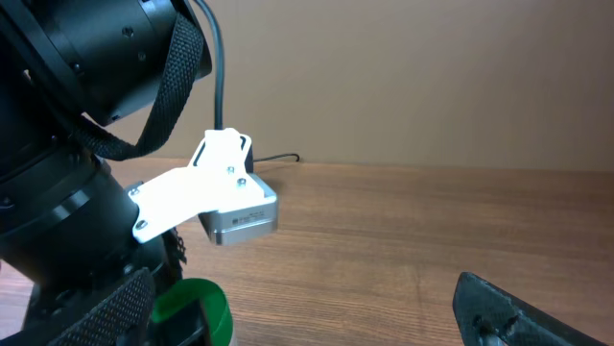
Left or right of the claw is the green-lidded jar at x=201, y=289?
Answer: left
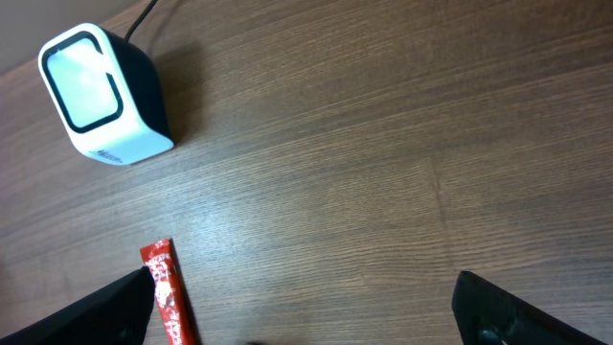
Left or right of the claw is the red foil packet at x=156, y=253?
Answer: left
